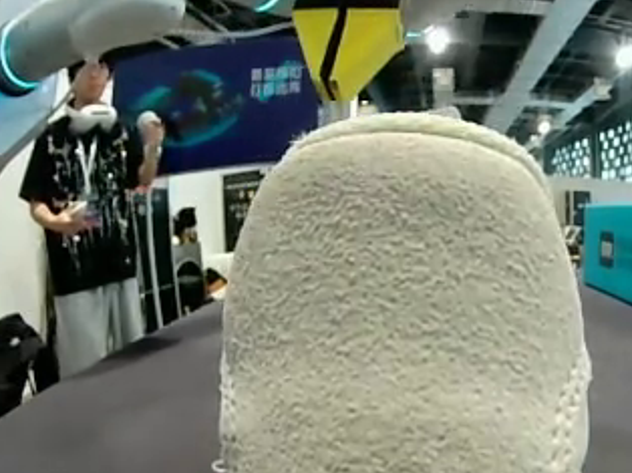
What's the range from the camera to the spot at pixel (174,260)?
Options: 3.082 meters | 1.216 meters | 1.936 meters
3.082 meters
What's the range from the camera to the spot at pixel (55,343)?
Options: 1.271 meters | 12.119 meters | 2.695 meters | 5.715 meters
1.271 meters
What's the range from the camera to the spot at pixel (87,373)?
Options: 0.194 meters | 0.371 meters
0.371 meters
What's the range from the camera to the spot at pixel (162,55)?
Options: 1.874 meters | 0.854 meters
1.874 meters
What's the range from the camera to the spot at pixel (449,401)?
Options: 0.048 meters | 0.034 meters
0.048 meters
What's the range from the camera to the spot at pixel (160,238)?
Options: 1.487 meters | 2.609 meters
2.609 meters
